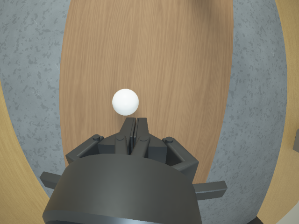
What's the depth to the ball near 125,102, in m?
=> About 0.219 metres from the camera.
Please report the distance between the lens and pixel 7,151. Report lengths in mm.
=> Somewhere near 789 millimetres.
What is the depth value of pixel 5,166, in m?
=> It's about 0.807 metres away.
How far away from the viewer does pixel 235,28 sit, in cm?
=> Roughly 26.4 centimetres.
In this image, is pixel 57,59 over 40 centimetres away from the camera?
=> no
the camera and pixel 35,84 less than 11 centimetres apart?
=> no
